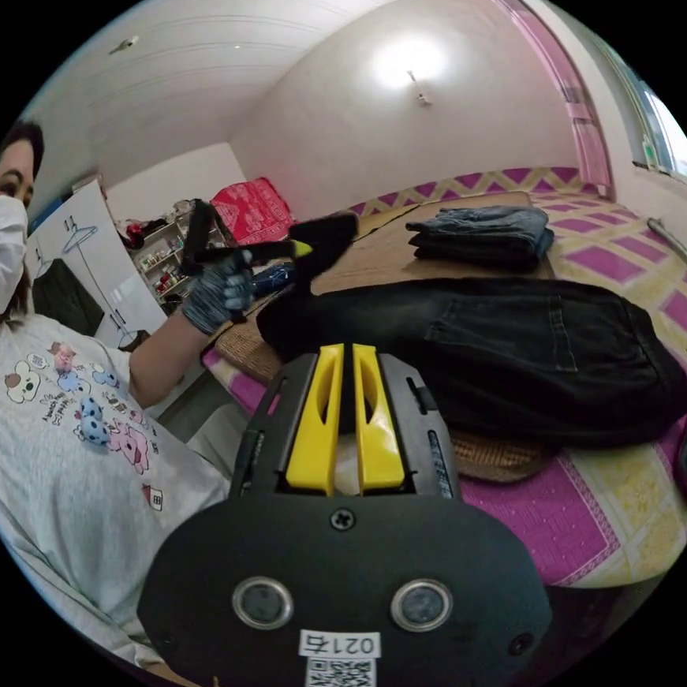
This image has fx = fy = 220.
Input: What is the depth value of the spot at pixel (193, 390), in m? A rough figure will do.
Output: The spot at pixel (193, 390) sits about 2.31 m away.
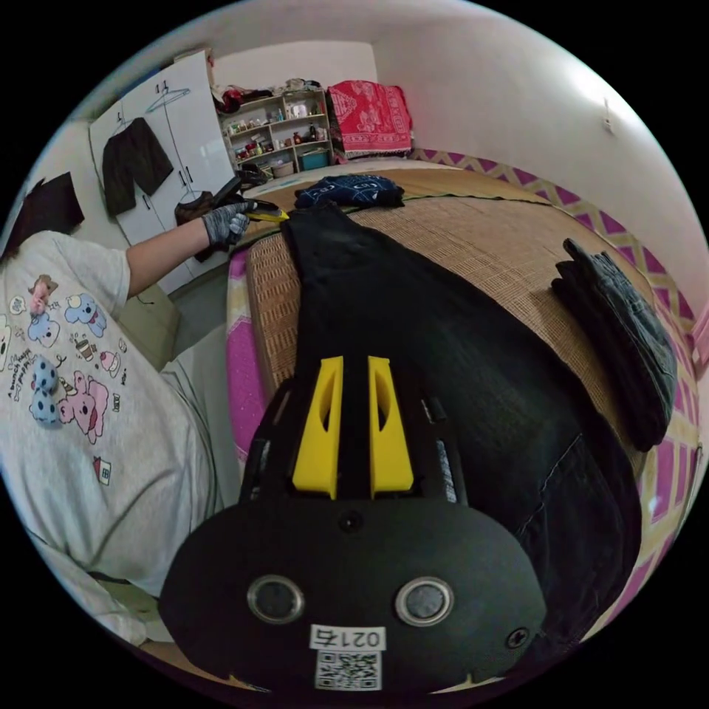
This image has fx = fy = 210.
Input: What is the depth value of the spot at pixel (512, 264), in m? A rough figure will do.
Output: The spot at pixel (512, 264) sits about 0.34 m away.
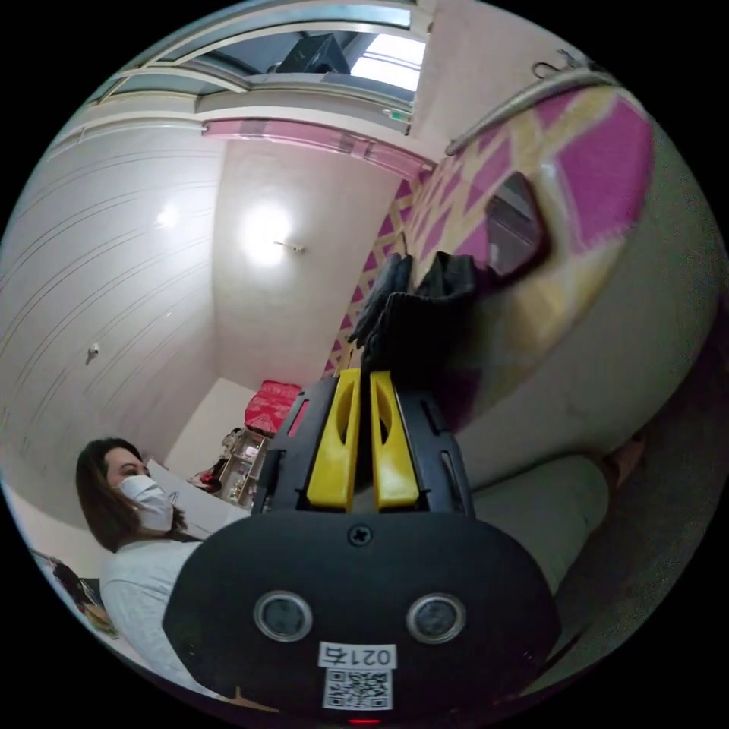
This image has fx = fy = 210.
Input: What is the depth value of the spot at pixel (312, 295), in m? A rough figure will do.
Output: The spot at pixel (312, 295) sits about 2.47 m away.
